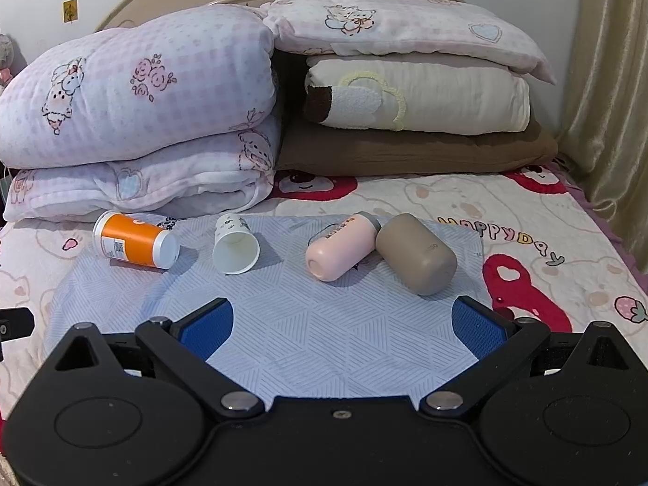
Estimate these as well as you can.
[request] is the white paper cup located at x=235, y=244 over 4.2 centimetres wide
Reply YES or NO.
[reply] YES
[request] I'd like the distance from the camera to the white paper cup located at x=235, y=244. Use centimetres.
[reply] 48.1 centimetres
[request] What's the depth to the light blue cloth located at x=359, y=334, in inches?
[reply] 16.6 inches
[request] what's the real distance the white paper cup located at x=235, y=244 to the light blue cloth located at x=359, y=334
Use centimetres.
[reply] 21.3 centimetres
